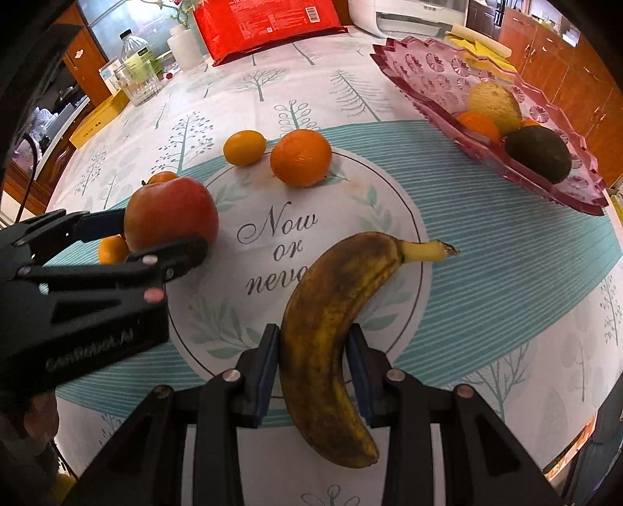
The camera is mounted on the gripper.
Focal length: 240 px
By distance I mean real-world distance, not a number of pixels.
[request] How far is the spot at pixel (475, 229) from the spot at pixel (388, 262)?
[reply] Approximately 0.096 meters.
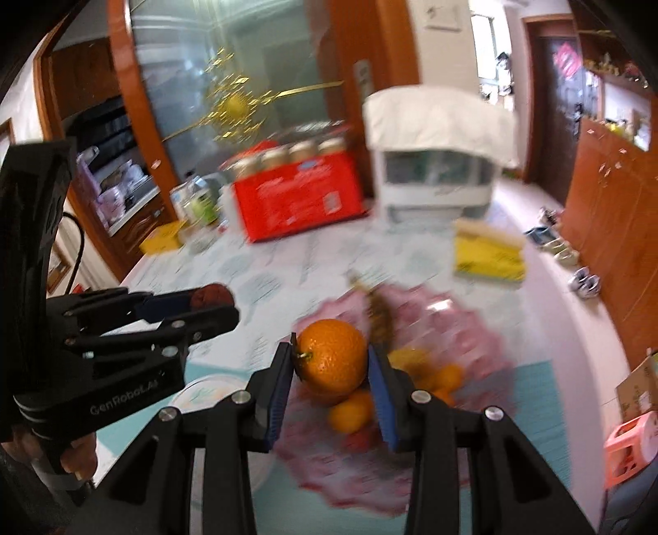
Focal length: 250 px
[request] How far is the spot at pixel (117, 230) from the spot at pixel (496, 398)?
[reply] Approximately 1.772 meters.
